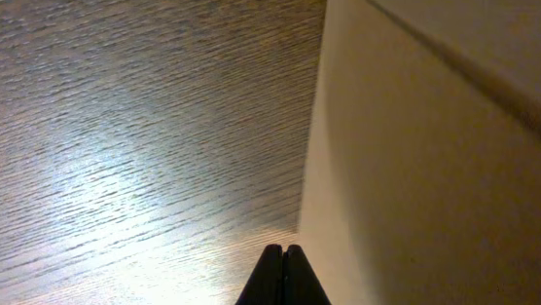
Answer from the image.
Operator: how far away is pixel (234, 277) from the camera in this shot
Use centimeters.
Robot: 19.8
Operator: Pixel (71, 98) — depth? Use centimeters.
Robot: 10.7
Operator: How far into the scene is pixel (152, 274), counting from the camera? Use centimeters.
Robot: 18.2
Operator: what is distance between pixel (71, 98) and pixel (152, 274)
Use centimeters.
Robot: 11.5
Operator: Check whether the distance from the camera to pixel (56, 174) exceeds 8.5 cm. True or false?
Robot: true
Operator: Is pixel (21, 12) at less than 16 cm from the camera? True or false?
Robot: true
